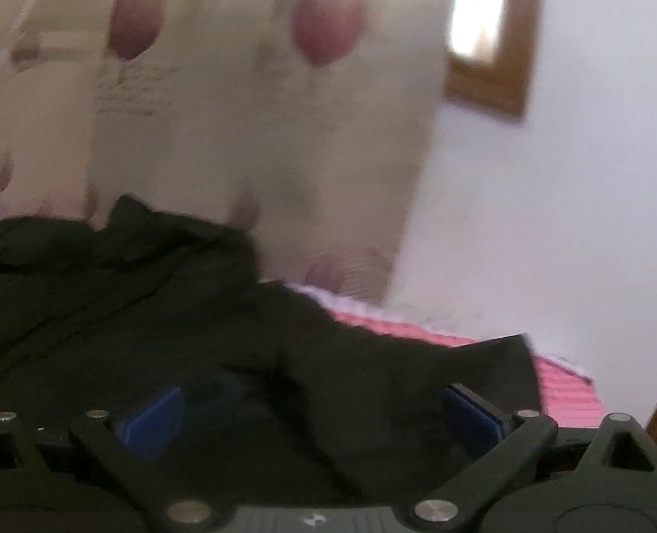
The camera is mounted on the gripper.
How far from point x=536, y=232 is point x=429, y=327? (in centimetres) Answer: 22.0 centimetres.
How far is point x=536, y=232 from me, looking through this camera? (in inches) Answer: 22.6 inches.
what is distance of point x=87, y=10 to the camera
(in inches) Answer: 20.6 inches.
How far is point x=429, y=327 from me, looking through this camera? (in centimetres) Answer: 62.7 centimetres.
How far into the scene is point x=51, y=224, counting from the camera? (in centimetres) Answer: 43.3 centimetres.
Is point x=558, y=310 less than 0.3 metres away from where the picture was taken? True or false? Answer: False.
